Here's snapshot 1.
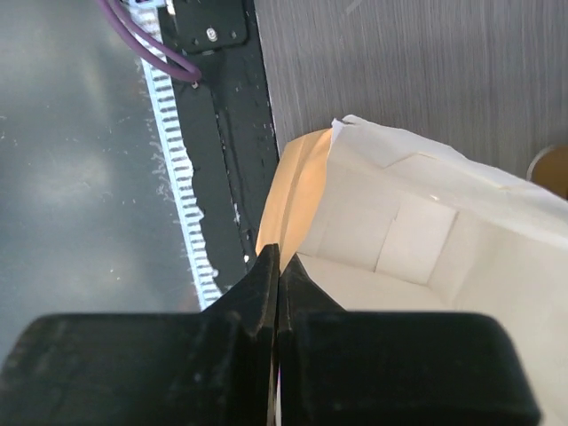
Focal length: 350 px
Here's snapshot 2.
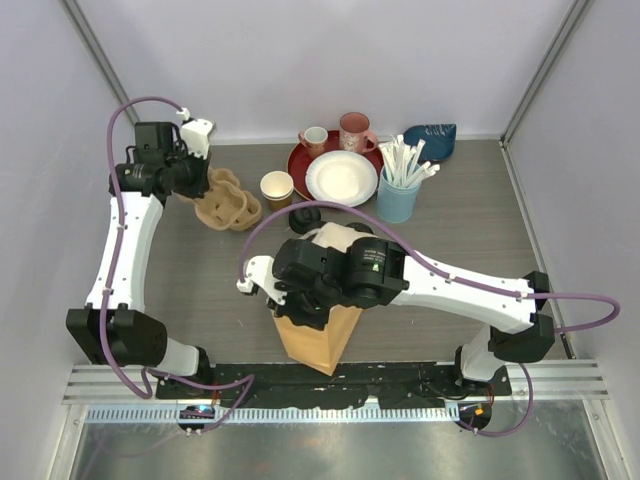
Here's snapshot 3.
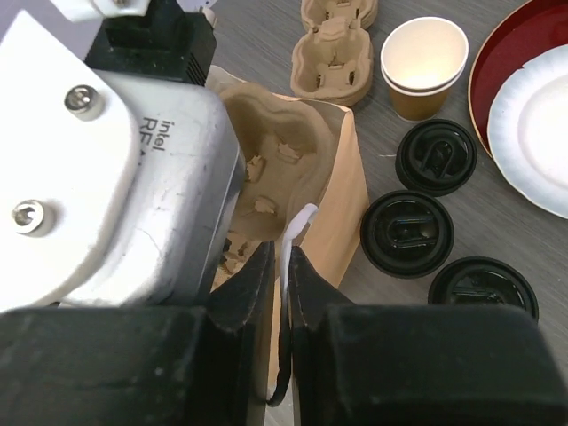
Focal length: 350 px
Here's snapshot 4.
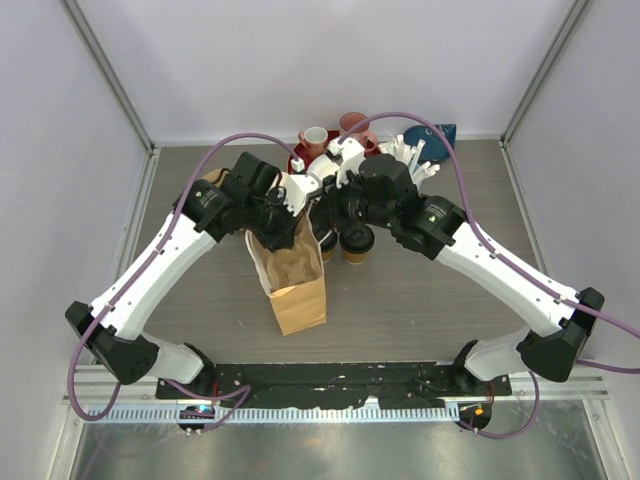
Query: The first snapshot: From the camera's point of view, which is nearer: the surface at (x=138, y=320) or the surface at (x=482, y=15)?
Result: the surface at (x=138, y=320)
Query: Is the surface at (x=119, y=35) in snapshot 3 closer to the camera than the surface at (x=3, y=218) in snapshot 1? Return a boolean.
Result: true
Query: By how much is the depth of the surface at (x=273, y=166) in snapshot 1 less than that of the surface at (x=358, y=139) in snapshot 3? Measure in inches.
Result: 3.4 inches
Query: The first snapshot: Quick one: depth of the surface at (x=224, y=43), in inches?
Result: about 14.0 inches
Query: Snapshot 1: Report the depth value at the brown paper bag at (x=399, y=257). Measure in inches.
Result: about 15.5 inches
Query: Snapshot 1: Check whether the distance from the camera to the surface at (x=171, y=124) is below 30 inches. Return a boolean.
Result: true
